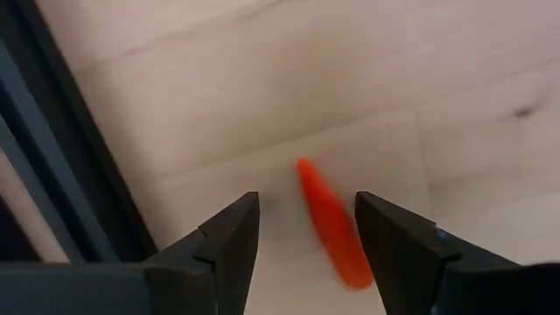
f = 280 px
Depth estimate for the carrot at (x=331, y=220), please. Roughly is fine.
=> Approximately 0.11 metres.
